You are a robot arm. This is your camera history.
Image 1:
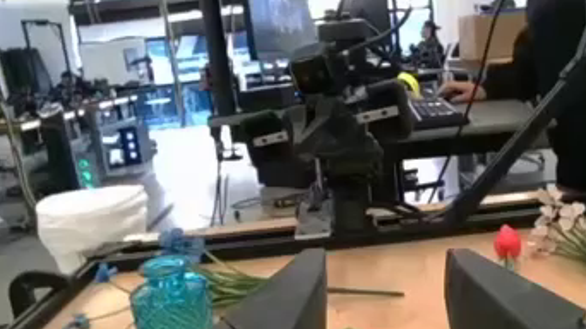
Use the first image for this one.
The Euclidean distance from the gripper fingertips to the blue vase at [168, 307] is 29.5 centimeters.
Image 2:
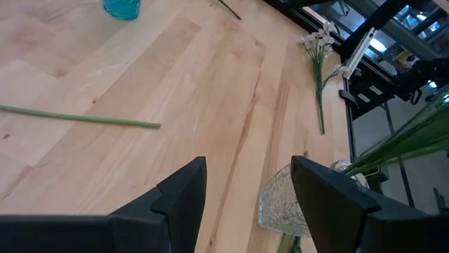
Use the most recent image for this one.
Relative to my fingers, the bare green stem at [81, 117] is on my left.
